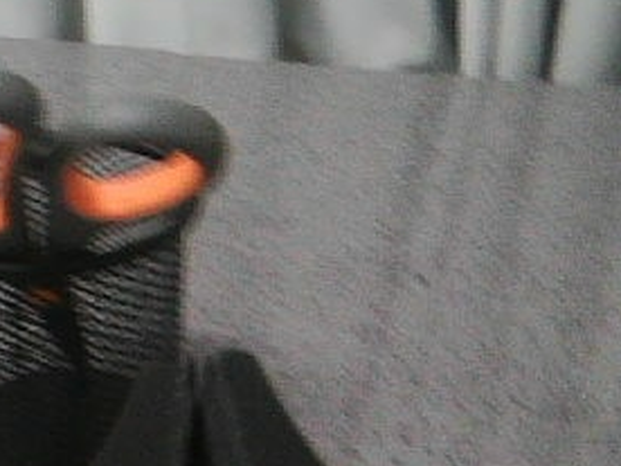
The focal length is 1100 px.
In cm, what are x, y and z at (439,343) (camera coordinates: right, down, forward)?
(4.8, 4.1, 42.7)

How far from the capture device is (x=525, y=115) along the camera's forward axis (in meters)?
0.622

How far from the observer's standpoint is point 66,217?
0.825 ft

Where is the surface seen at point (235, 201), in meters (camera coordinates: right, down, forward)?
(-0.036, -0.015, 0.521)

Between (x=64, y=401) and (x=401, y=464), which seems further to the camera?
(x=401, y=464)

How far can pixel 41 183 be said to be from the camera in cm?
24.1

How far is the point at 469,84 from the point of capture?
659 millimetres

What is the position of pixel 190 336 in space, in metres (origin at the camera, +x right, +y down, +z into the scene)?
(-0.046, 0.039, 0.422)

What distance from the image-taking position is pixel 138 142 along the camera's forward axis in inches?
9.24

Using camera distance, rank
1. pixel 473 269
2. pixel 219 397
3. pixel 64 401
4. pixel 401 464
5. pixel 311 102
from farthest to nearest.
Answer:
pixel 311 102 > pixel 473 269 > pixel 401 464 > pixel 64 401 > pixel 219 397

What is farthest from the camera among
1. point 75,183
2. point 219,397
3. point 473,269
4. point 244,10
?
point 244,10

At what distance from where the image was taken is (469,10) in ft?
2.239

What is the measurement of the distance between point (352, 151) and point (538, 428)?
0.222 meters

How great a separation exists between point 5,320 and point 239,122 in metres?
0.327

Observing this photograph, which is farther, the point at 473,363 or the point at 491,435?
the point at 473,363

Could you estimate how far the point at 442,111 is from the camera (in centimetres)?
62.3

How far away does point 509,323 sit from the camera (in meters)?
0.442

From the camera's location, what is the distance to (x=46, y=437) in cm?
31.0

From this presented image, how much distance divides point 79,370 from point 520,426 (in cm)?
16.0

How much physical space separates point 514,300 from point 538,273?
25 mm

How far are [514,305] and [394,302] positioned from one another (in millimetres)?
47

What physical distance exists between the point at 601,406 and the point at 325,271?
12.4 cm

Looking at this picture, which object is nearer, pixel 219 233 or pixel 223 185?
pixel 219 233
